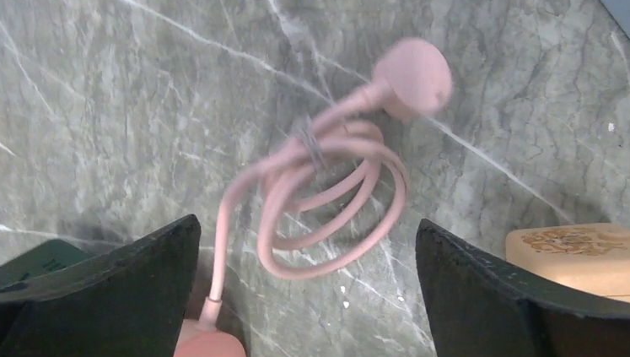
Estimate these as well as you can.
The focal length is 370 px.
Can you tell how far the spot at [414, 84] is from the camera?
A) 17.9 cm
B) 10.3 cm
A)
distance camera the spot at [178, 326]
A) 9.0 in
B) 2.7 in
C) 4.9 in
C)
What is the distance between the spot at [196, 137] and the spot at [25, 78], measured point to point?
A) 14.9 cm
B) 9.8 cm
A)
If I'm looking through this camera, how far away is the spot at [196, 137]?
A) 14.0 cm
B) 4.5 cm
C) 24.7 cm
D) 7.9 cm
C)
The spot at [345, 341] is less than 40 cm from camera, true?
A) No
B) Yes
B)
